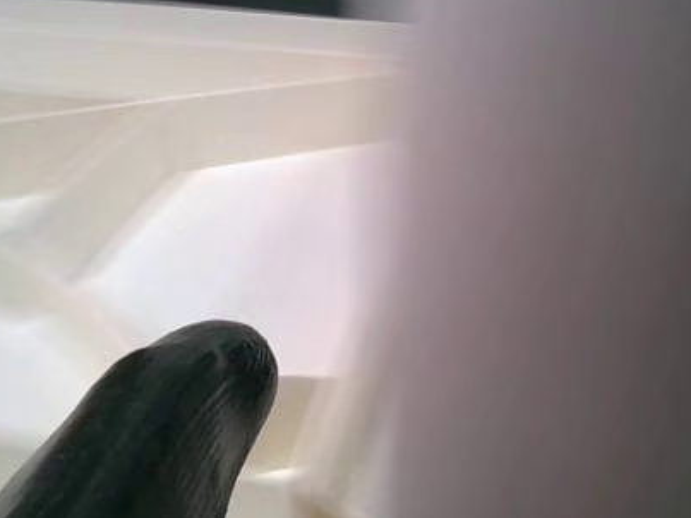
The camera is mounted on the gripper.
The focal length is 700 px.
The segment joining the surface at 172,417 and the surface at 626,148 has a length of 2.7 inches.
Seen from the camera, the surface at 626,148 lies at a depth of 3.7 inches.
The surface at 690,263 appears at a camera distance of 3.7 inches.
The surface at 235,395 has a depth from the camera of 3.4 inches.
